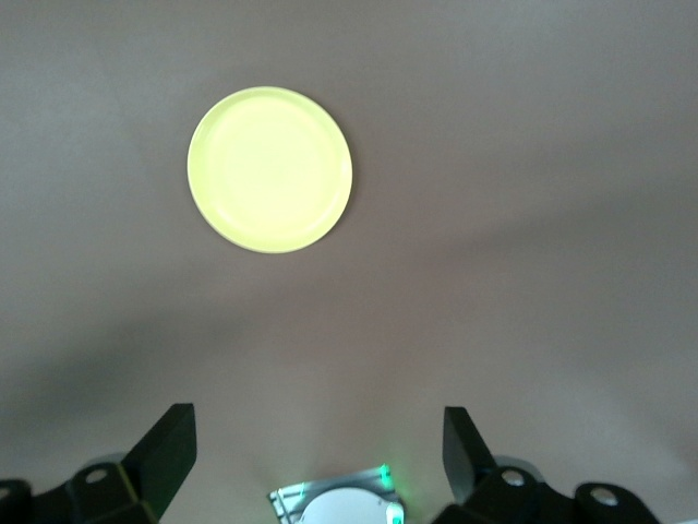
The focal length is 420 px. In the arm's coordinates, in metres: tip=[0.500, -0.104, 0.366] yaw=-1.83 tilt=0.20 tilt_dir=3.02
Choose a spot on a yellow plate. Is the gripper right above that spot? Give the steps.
Yellow plate: at (269, 158)
Spot straight below the gripper: (330, 219)
Gap right in the picture: about -0.068 m
Gap up in the picture: about 0.072 m
Picture right, in the arm's axes = (cos(yaw), sin(yaw)) = (cos(-1.83), sin(-1.83)) = (-0.256, -0.967)
Picture up, in the arm's axes = (-sin(yaw), cos(yaw)) = (0.967, -0.256)
Move = gap right * picture right + gap up * picture up = -0.068 * (-0.256, -0.967) + 0.072 * (0.967, -0.256) = (0.087, 0.047) m
Goal = tip + move = (0.500, -0.104) + (0.087, 0.047) = (0.587, -0.057) m
Distance to move = sqrt(0.087^2 + 0.047^2) = 0.099 m
Lined up (within 0.02 m)? 0.099 >= 0.02, so no
